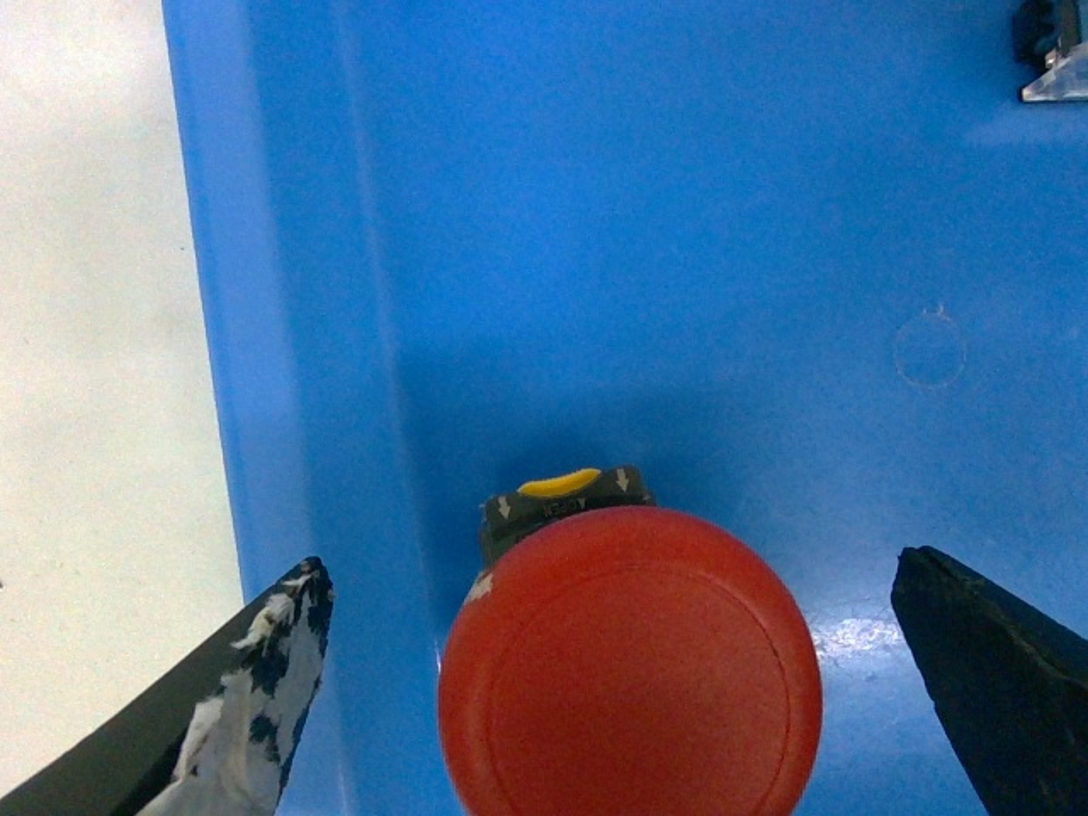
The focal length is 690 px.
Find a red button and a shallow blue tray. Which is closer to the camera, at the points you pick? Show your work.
Red button: pixel (629, 665), depth: about 7.4 cm
Shallow blue tray: pixel (680, 255), depth: about 14.2 cm
Comparison: 7.4 < 14.2
Closer to the camera: red button
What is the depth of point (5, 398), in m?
0.14
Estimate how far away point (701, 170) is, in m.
0.14
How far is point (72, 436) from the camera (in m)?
0.14
